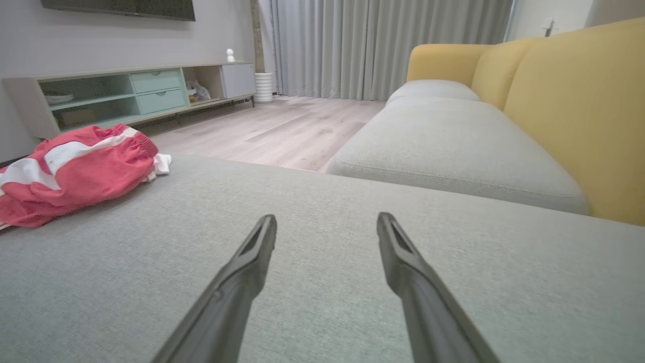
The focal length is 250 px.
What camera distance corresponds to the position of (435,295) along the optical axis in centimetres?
6.9

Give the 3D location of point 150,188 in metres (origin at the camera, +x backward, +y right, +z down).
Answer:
(-0.381, -0.267, -0.021)

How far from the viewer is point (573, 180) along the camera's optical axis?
0.511 m

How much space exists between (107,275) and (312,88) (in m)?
3.825

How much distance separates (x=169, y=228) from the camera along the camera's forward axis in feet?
0.944

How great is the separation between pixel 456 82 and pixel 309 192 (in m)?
2.345

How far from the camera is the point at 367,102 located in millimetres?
3299

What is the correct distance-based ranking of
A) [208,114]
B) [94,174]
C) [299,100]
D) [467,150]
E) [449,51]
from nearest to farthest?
[94,174]
[467,150]
[449,51]
[208,114]
[299,100]

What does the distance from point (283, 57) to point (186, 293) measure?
4036 mm

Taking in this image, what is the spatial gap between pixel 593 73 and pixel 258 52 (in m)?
3.209

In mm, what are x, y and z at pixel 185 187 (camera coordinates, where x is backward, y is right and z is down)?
(-381, -212, -22)

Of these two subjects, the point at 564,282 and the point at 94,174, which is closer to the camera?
the point at 564,282

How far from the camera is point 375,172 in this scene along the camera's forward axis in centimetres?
57.3

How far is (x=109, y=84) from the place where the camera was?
70.40 inches

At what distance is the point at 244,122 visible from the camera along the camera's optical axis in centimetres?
234.6

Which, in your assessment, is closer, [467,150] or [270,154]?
[467,150]

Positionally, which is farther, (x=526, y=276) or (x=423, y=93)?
(x=423, y=93)

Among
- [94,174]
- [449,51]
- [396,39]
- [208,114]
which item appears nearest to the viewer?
[94,174]

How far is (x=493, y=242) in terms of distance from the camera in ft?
0.868

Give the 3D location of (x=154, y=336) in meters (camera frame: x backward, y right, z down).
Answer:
(-0.182, -0.126, 0.101)

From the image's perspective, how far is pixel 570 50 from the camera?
0.731m

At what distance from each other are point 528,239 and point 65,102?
7.680 feet

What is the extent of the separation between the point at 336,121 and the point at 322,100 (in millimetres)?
1259
